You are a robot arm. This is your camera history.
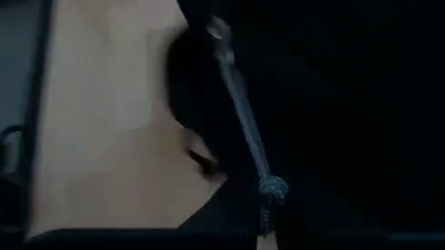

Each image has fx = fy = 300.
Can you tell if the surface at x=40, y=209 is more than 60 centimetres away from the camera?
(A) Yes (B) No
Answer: (B) No
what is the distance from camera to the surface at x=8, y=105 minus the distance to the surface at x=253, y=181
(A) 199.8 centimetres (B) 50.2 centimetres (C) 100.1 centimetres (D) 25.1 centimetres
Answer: (D) 25.1 centimetres
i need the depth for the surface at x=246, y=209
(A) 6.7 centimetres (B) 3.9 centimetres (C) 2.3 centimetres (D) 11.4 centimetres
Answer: (A) 6.7 centimetres
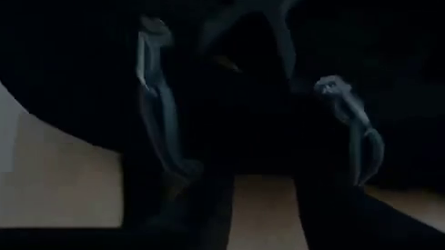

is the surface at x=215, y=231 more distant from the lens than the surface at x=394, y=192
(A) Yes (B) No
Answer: (B) No
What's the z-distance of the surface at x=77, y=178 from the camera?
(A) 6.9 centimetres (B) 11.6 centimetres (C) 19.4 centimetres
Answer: (C) 19.4 centimetres
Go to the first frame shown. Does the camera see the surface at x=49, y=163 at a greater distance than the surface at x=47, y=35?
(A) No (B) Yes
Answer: (A) No
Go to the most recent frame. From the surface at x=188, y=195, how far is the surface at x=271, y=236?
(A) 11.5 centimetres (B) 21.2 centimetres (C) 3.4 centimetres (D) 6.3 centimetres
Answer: (A) 11.5 centimetres
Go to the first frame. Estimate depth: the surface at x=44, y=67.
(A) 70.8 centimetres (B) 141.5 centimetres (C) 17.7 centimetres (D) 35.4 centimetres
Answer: (D) 35.4 centimetres
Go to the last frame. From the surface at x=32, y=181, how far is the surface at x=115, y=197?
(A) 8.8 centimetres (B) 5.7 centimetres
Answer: (B) 5.7 centimetres
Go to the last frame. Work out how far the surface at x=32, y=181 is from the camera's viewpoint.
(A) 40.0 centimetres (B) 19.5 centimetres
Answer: (B) 19.5 centimetres
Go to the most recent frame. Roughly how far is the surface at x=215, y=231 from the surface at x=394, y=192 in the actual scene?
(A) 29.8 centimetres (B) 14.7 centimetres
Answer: (B) 14.7 centimetres
